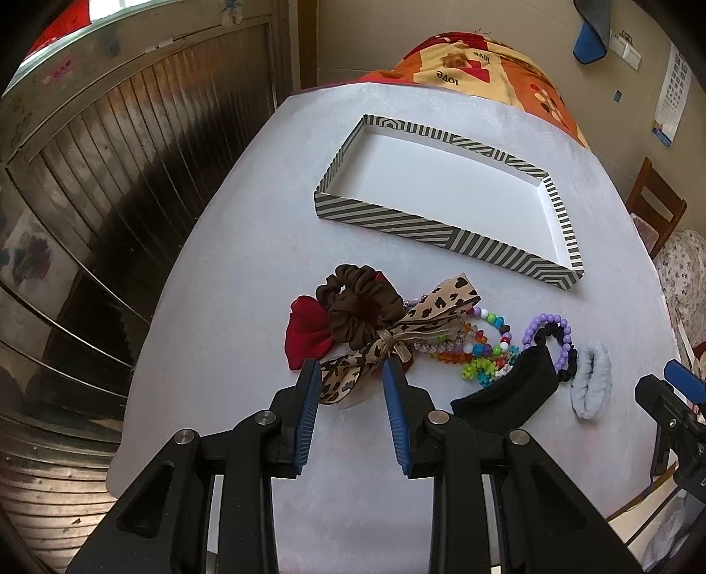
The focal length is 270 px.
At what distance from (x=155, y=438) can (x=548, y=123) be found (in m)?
0.838

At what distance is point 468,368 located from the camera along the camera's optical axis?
205 mm

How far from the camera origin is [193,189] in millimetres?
393

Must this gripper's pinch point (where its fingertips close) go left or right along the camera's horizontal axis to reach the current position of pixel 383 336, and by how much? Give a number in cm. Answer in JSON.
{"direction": "right", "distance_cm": 2.2}

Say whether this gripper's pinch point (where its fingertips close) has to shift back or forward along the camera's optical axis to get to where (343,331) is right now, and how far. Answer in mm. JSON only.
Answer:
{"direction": "forward", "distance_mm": 64}

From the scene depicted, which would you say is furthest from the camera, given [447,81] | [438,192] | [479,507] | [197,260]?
[447,81]

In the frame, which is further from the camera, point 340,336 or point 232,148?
point 232,148

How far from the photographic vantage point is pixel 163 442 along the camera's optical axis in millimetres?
167

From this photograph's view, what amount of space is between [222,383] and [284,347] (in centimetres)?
6.3

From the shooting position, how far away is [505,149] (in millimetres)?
393

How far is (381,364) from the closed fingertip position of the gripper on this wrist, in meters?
0.092

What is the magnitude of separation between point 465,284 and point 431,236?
0.108 metres

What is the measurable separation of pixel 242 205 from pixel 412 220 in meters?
0.200

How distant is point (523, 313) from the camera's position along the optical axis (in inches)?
9.81

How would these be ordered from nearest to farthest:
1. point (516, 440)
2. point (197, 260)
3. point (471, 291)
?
point (516, 440)
point (471, 291)
point (197, 260)

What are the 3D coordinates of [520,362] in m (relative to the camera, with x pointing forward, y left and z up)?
(0.196, -0.144, -0.057)

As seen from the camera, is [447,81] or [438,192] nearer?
[438,192]

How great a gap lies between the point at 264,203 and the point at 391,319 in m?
0.213

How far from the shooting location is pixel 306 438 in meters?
0.080

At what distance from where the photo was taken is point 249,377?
205 mm

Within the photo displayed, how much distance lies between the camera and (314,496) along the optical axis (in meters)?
0.164

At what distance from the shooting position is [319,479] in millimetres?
171

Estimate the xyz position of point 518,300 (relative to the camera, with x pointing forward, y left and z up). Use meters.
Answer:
(0.256, -0.180, -0.005)

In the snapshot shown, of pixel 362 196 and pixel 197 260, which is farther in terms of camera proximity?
pixel 362 196

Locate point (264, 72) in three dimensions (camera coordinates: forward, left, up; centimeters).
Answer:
(46.8, 21.5, 54.5)

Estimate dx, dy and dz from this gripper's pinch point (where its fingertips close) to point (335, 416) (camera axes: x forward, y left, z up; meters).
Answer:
(0.066, 0.013, -0.059)

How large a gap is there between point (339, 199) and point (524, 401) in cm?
25.2
